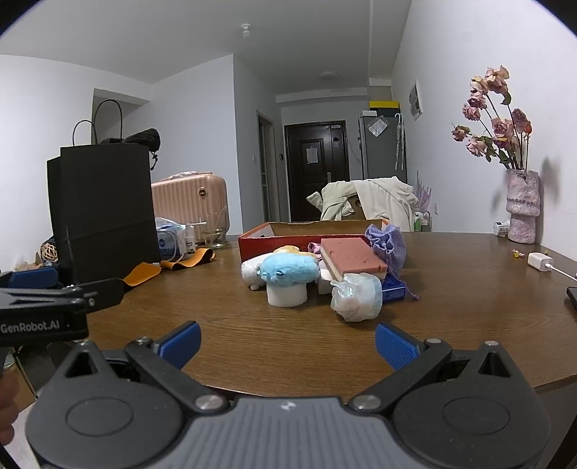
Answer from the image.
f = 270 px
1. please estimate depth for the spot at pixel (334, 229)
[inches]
Around 28.7 in.
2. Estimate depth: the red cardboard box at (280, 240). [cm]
Around 53.9 cm.
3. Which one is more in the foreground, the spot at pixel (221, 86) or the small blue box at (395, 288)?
The small blue box at (395, 288).
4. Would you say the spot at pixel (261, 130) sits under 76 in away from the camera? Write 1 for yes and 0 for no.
0
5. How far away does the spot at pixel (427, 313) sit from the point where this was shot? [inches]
Around 12.7 in.
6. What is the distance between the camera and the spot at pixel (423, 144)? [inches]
Around 81.5 in.
